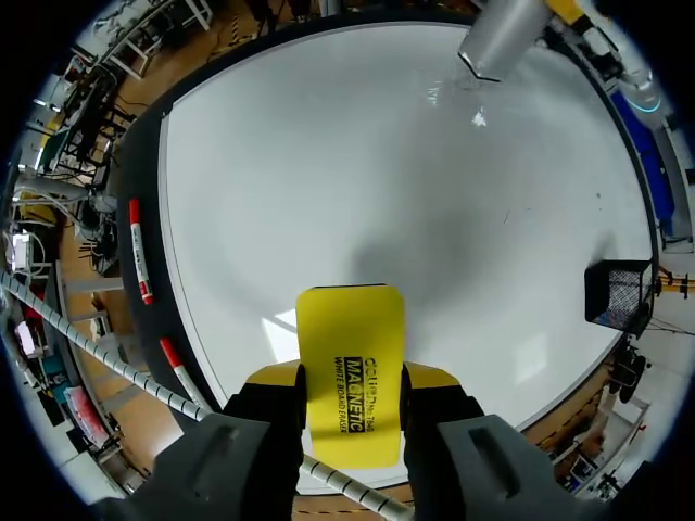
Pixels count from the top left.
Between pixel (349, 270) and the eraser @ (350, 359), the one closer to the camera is the eraser @ (350, 359).
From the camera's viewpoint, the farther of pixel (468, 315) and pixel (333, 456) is pixel (468, 315).
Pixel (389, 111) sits 18.2 cm from the camera.
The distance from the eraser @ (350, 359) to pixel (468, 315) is 13.5 cm.
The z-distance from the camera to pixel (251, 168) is 18.8 cm.
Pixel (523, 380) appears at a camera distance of 17.9 cm.
